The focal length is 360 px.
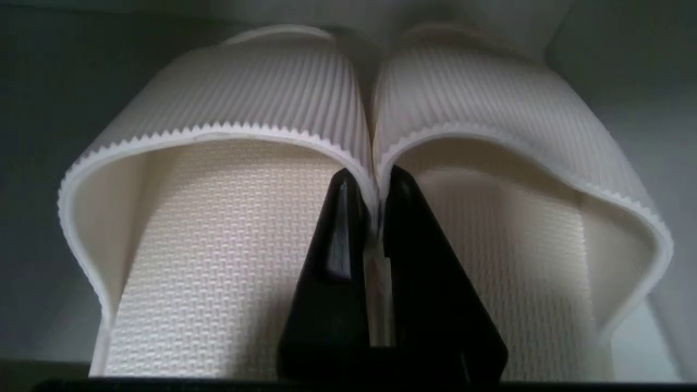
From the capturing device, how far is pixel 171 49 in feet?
0.70

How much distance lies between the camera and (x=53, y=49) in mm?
199

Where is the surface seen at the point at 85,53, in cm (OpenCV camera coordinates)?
(-15.0, -8.0, 20.2)

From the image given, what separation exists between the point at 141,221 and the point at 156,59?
0.410 feet

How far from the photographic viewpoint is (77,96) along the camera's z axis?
18.8 cm

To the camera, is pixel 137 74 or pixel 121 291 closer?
pixel 121 291

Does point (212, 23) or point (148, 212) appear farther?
point (212, 23)

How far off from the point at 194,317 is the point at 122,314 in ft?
0.09

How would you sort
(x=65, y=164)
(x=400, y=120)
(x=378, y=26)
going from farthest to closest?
1. (x=378, y=26)
2. (x=65, y=164)
3. (x=400, y=120)

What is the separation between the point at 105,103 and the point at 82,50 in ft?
0.14

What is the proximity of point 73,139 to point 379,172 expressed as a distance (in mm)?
162

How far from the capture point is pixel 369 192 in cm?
10.4

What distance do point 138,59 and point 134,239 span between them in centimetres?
13.0

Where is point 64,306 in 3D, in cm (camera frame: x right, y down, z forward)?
(-10.8, 4.3, 13.5)

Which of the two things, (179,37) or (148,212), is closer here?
(148,212)

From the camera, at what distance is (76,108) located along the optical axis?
0.18 metres

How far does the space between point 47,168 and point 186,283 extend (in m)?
0.11

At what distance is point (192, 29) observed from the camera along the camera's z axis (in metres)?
0.22

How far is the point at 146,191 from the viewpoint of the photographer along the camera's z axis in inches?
5.17

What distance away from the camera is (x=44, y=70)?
19.1 cm

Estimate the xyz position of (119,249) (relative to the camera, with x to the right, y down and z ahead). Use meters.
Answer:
(-0.081, 0.020, 0.125)

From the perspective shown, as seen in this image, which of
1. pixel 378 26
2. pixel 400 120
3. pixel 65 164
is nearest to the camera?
pixel 400 120

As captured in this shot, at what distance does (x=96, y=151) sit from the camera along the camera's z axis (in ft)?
0.32
